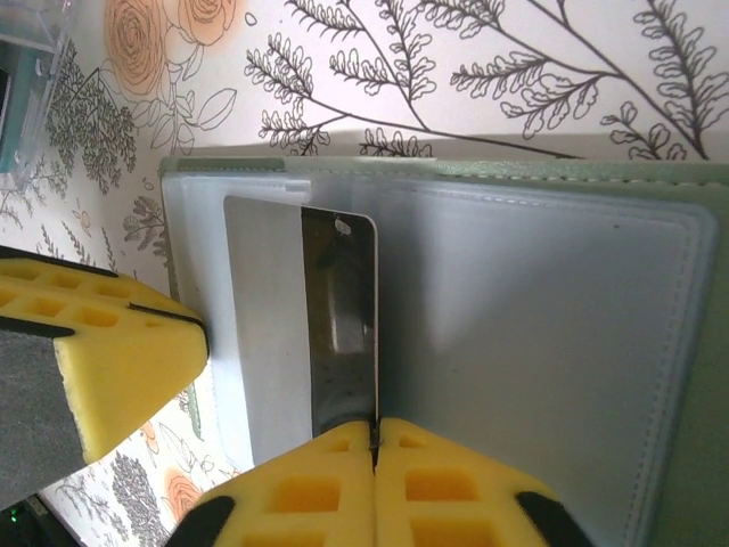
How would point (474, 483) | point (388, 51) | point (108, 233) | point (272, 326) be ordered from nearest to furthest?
point (474, 483) < point (388, 51) < point (272, 326) < point (108, 233)

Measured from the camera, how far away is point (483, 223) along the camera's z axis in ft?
0.273

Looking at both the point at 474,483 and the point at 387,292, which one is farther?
the point at 387,292

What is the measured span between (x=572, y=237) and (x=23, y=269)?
0.473 feet

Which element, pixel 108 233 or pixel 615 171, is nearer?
pixel 615 171

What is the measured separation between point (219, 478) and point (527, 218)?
6.22 inches

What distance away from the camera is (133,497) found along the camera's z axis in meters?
0.237

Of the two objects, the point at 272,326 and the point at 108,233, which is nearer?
the point at 272,326

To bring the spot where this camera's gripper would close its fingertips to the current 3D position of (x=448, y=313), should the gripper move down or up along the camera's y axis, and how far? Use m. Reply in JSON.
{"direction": "up", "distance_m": 0.027}

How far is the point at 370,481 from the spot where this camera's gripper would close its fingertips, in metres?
0.028

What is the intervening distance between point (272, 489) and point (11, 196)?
0.277 metres

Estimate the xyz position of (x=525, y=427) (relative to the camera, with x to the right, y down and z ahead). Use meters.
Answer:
(0.031, 0.030, 0.087)

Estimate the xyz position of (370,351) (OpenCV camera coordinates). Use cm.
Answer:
(0.1, 1.7, 9.6)

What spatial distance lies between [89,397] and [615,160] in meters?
0.122

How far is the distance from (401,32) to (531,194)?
43mm

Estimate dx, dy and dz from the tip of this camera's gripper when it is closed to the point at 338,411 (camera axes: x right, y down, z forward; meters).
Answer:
(-0.008, -0.003, 0.012)

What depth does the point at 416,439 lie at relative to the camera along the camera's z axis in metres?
0.081

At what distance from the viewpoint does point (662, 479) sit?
2.92 inches

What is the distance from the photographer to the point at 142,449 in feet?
0.704

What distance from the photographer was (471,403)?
0.306ft

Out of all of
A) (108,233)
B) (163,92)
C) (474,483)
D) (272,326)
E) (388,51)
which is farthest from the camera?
(108,233)

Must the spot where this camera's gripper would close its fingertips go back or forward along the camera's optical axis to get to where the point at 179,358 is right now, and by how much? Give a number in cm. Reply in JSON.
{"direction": "forward", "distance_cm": 3.4}

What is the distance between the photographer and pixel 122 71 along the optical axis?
0.154 meters

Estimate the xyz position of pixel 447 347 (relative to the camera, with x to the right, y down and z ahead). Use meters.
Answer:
(0.017, 0.015, 0.094)

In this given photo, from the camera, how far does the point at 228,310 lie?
134 millimetres

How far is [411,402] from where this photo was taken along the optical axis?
4.06 inches

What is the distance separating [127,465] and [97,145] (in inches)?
6.48
